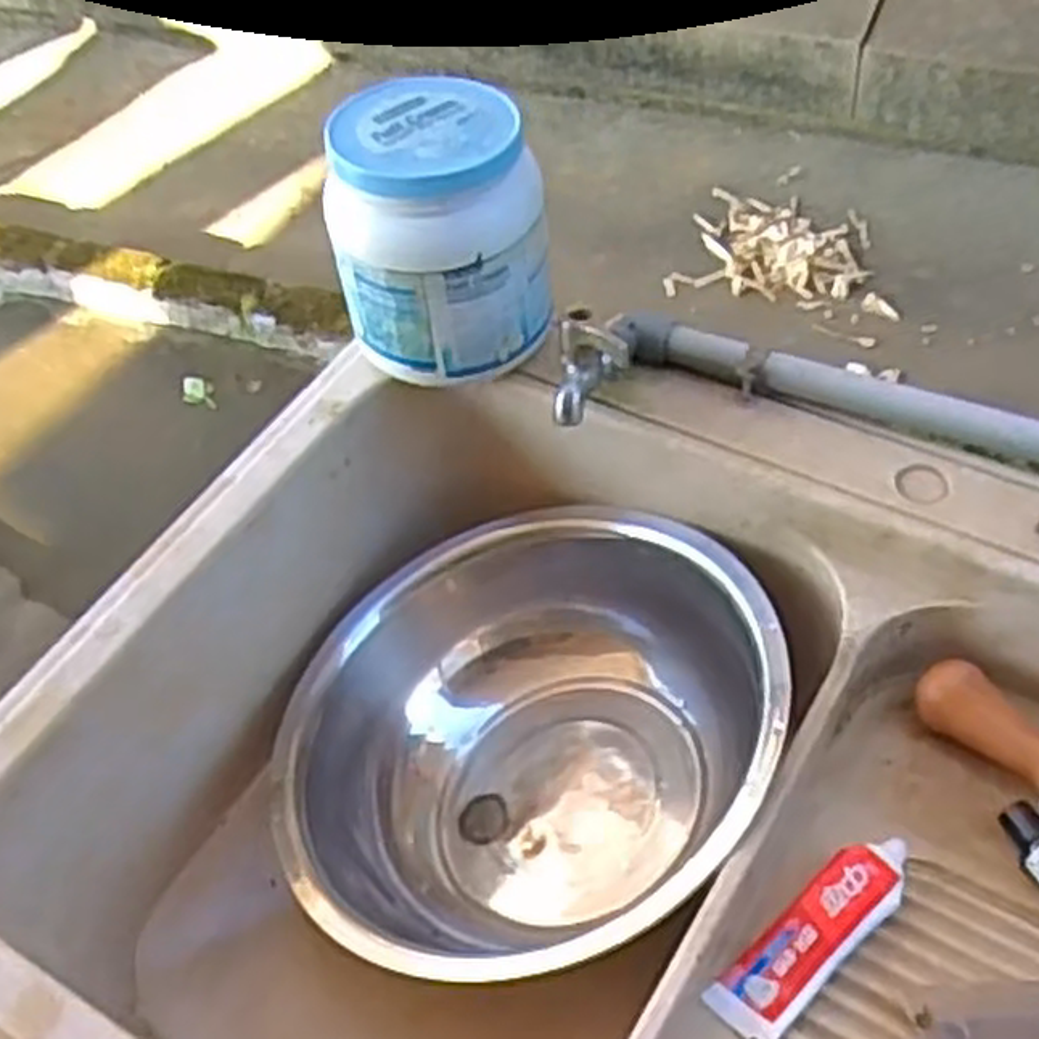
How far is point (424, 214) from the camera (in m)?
0.704
